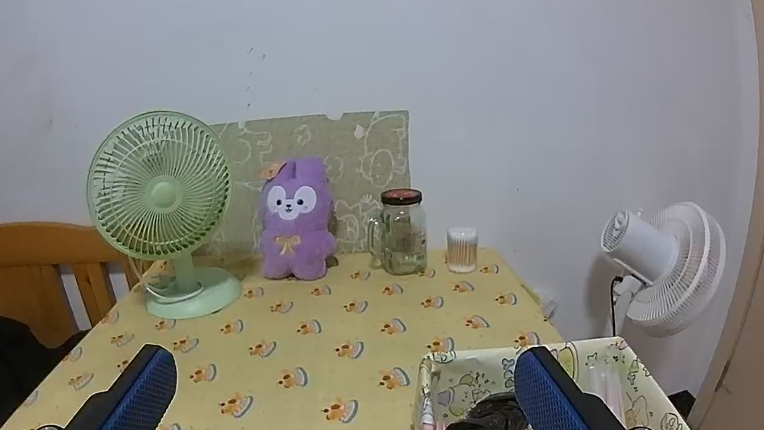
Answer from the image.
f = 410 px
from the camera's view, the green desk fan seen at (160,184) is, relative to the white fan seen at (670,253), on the left.
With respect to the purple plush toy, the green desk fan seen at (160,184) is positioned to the left in the frame.
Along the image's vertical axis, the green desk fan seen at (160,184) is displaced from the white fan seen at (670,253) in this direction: up.
